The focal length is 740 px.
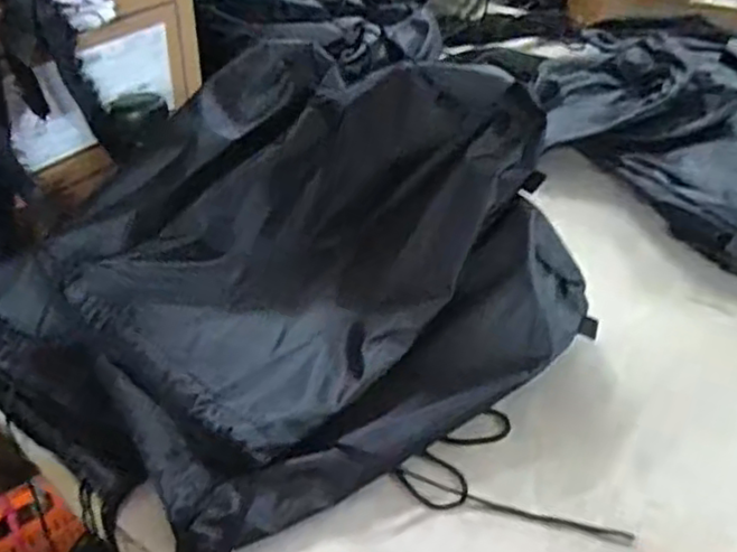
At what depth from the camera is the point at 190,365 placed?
58.1 centimetres

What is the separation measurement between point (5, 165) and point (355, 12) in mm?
625

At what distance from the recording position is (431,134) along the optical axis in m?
0.659

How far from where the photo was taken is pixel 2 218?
664 mm

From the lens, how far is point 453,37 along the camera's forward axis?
48.81 inches

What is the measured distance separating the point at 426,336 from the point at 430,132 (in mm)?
186

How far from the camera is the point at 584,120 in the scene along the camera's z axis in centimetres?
93.2

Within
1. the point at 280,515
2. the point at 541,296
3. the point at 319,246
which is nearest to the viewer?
the point at 280,515

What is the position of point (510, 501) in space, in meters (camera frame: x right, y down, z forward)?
(0.102, 0.164, 0.539)

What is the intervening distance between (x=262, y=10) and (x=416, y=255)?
45.8 centimetres

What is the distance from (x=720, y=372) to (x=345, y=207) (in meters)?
0.355

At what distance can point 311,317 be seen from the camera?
0.648 m

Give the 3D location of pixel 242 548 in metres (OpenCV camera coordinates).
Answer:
(-0.085, 0.182, 0.487)

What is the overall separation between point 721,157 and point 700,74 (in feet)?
0.525

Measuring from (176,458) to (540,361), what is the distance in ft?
0.944

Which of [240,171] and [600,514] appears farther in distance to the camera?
[240,171]

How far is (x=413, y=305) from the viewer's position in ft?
2.058

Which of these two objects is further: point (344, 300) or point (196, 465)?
point (344, 300)

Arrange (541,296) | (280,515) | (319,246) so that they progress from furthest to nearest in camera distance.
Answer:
1. (319,246)
2. (541,296)
3. (280,515)

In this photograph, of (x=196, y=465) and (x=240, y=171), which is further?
(x=240, y=171)

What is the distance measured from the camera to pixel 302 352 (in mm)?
606

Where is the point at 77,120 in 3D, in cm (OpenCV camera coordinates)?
(-29.3, -15.7, 72.8)

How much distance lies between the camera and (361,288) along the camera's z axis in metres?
0.652
